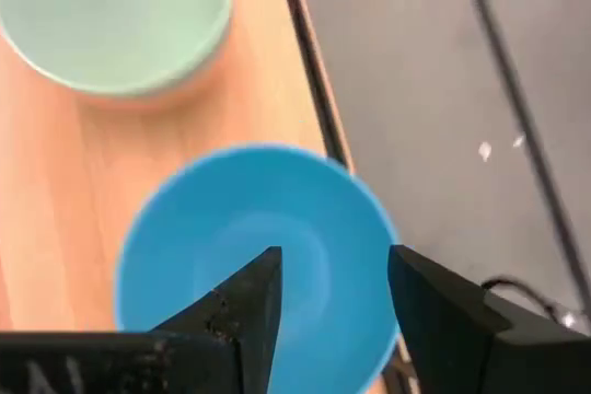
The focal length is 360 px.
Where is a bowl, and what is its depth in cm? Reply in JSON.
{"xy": [125, 49], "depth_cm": 25.6}
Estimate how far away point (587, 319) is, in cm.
134.6
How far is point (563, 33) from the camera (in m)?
1.58
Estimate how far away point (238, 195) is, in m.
0.23
